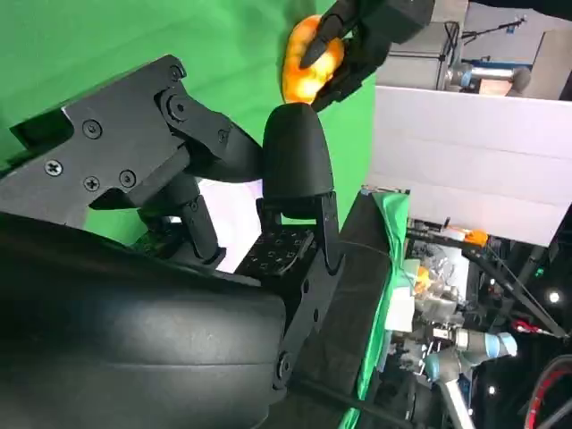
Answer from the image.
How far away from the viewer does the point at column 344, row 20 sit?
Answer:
Looks like 34.3 centimeters.
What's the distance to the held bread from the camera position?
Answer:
37.4 centimeters.
